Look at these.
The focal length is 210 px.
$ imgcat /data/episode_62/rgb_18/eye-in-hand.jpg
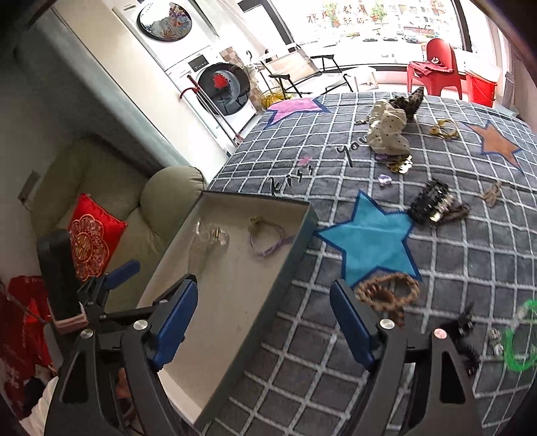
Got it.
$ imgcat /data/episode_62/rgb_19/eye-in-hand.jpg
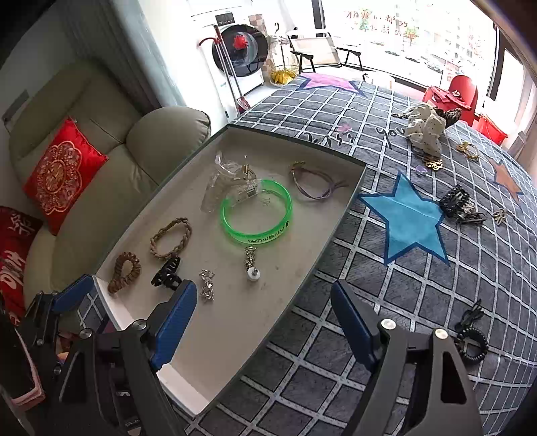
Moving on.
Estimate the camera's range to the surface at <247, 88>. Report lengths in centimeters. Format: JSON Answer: {"estimate_cm": 155}
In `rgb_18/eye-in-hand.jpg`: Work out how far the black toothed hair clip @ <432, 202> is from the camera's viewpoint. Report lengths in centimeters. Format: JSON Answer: {"estimate_cm": 18}
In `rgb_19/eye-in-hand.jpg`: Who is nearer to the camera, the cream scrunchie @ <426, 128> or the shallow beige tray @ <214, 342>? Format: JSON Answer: {"estimate": "shallow beige tray"}
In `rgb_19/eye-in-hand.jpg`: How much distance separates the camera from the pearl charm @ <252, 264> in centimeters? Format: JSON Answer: {"estimate_cm": 20}
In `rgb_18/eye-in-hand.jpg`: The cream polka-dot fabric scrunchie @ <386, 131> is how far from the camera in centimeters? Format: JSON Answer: {"estimate_cm": 23}
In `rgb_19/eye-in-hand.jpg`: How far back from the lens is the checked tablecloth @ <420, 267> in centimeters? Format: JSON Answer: {"estimate_cm": 16}
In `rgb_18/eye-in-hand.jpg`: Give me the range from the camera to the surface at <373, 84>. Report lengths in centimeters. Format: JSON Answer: {"estimate_cm": 127}
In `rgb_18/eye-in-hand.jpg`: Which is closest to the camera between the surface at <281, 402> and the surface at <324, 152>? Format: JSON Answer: {"estimate": "surface at <281, 402>"}
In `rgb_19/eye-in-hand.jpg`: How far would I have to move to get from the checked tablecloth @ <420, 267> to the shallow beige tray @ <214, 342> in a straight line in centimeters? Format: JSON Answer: {"estimate_cm": 21}
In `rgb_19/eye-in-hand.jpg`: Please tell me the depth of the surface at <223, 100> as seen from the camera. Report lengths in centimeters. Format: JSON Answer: {"estimate_cm": 114}
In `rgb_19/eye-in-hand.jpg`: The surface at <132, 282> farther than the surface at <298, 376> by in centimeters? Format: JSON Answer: {"estimate_cm": 7}
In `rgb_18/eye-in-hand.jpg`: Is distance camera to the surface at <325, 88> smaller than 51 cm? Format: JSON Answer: {"estimate": false}
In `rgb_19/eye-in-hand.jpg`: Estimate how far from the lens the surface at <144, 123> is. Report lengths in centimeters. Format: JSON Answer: {"estimate_cm": 59}
